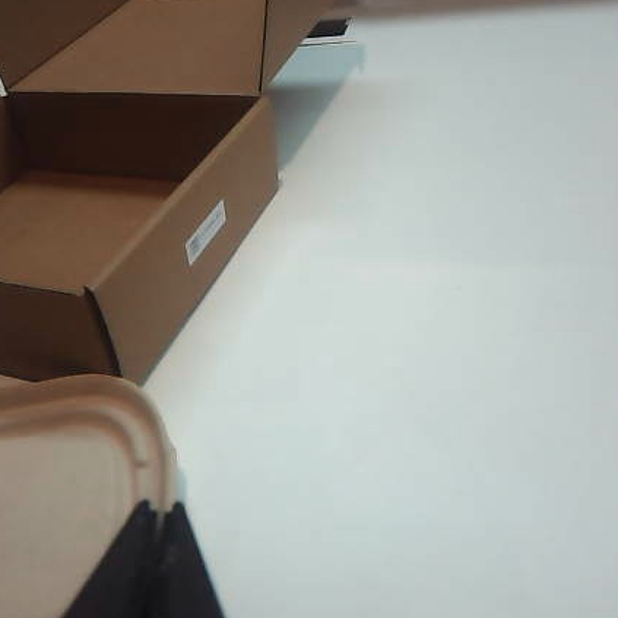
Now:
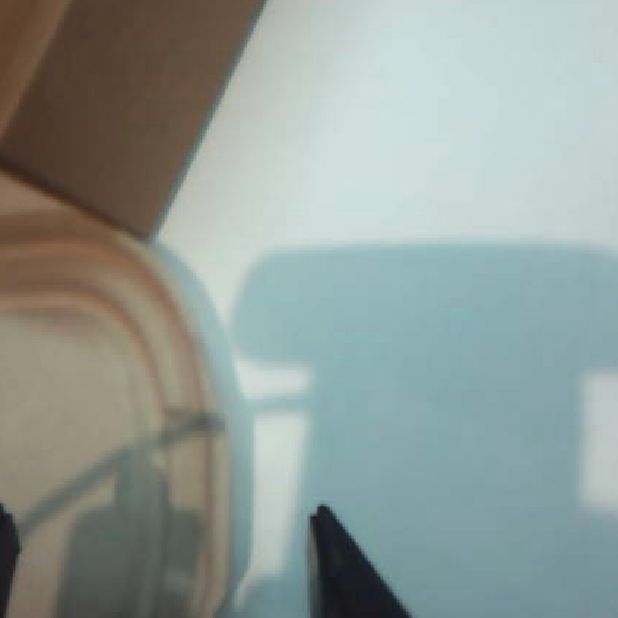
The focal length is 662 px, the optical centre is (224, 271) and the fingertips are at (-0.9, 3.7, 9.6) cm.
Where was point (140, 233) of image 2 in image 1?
[133, 380]
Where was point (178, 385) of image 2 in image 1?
[145, 451]
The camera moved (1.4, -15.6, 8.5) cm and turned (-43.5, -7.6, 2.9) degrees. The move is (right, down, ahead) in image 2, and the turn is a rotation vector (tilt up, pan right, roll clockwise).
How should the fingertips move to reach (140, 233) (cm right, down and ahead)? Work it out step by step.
Match in image 1: (133, 380)
Lens distortion: small
Without the rotation = (133, 380) rotated by (43.5, 7.6, -2.9) degrees = (209, -174)
Shift in y = -174 - 233 = -407 px
Pixels from centre = -174 - 271 = -445 px
Depth = (focal length × move down - pixels from centre × move ahead) / shift = (662 × (-15.6) - (-445) × 8.5) / (-407) = (-10327.2 - (-3782.5)) / (-407) = -6544.7 / (-407) = 16.1 cm
Right of the camera = (x - centre x) × depth / focal length = (140 - 224) × 16.1 / 662 = -2.0 cm
Down from the camera = (y - centre y) × depth / focal length = (233 - 271) × 16.1 / 662 = -0.9 cm
Offset = (right, down, depth) - fingertips = (-2.0, -0.9, 16.1) - (-0.9, 3.7, 9.6) = (-1.1, -4.6, 6.5) cm
Would closing now pinch that exact spot? no
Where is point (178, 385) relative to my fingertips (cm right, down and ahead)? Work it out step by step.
Match in image 1: (145, 451)
Lens distortion: small
Without the rotation = (145, 451) rotated by (43.5, 7.6, -2.9) degrees = (230, -83)
Shift in y = -83 - 385 = -468 px
Pixels from centre = -83 - 271 = -354 px
Depth = (focal length × move down - pixels from centre × move ahead) / shift = (662 × (-15.6) - (-354) × 8.5) / (-468) = (-10327.2 - (-3009)) / (-468) = -7318.2 / (-468) = 15.6 cm
Right of the camera = (x - centre x) × depth / focal length = (178 - 224) × 15.6 / 662 = -1.1 cm
Down from the camera = (y - centre y) × depth / focal length = (385 - 271) × 15.6 / 662 = 2.7 cm
Offset = (right, down, depth) - fingertips = (-1.1, 2.7, 15.6) - (-0.9, 3.7, 9.6) = (-0.2, -1.0, 6.0) cm
Would closing now pinch that exact spot? no
